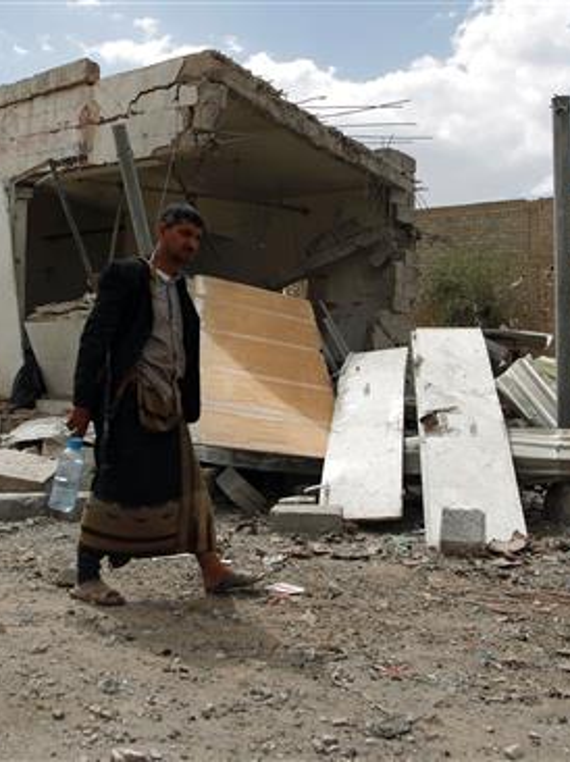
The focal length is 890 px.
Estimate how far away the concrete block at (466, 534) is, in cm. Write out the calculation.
Endpoints: (439, 531), (486, 531)
True span ≈ 22.1 cm
Apparent span = 486 − 439 = 47 px
Distance from the camera = focal length × true span ÷ apparent span = 890 × 22.1 ÷ 47 = 418.5 cm
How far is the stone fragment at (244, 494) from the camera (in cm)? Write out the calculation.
Endpoints: (219, 472), (263, 513)
True span ≈ 36.7 cm
Apparent span = √((263 − 219)² + (513 − 472)²) = 60 px
Distance from the camera = focal length × true span ÷ apparent span = 890 × 36.7 ÷ 60 = 544.4 cm
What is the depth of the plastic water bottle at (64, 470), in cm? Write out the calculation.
Endpoints: (76, 434), (60, 515)
True span ≈ 40.5 cm
Apparent span = √((76 − 60)² + (515 − 434)²) = 83 px
Distance from the camera = focal length × true span ÷ apparent span = 890 × 40.5 ÷ 83 = 434.3 cm
